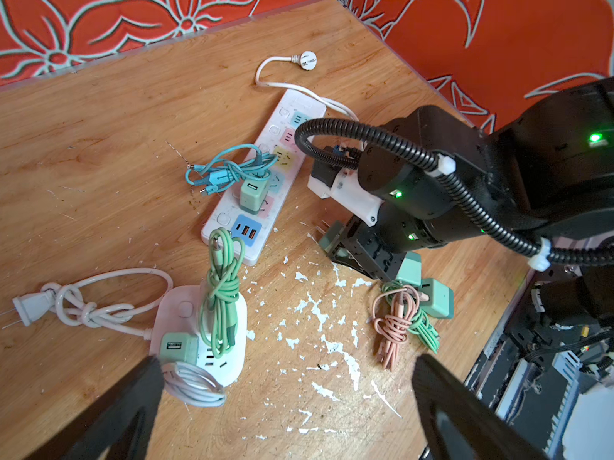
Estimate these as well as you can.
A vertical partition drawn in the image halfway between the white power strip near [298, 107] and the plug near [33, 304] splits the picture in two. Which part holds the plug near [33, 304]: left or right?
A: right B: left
B: left

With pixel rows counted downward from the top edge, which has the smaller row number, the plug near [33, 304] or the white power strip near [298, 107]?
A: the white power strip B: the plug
A: the white power strip

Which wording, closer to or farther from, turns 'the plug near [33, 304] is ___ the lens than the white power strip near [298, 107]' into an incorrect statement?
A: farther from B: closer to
A: farther from

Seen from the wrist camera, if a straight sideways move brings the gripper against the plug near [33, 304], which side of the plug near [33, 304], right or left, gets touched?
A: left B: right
B: right

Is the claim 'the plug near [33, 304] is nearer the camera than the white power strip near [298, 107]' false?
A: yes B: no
B: no

